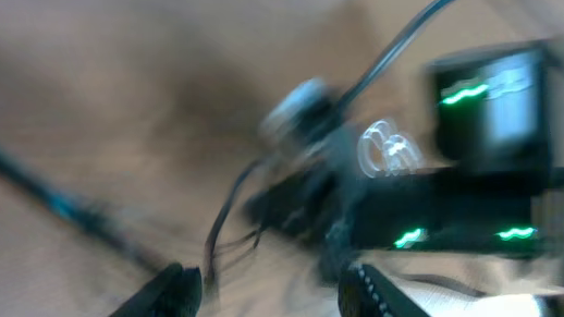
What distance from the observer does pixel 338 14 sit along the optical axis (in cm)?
87.9

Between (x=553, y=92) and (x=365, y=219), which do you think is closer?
(x=553, y=92)

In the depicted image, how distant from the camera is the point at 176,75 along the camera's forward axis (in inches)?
18.57

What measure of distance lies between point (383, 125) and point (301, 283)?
457 mm

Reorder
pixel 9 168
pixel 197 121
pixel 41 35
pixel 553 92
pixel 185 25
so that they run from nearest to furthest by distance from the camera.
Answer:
pixel 553 92
pixel 9 168
pixel 41 35
pixel 197 121
pixel 185 25

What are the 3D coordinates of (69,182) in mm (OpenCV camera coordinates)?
(-207, 23, 335)

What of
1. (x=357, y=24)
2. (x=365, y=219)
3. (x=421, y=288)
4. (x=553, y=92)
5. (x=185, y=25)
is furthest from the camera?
(x=357, y=24)

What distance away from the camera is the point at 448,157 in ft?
0.655

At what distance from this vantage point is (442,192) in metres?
0.214

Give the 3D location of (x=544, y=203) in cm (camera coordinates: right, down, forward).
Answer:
(13.8, 2.3, 18.8)

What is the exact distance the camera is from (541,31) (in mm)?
677

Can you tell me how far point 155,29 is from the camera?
1.557ft

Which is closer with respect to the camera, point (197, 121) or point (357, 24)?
point (197, 121)

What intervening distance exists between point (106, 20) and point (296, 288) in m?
0.421

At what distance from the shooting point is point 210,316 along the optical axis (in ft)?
1.256

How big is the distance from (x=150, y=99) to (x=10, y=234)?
209 mm

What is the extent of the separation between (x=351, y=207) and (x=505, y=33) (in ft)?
2.245

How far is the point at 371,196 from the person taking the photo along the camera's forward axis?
9.20 inches

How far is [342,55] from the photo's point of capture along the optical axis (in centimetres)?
81.7

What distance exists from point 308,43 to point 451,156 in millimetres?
589

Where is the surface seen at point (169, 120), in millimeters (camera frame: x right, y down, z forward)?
(-141, -48, 439)

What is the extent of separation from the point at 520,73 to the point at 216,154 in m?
0.362

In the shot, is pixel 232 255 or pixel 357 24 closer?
pixel 232 255
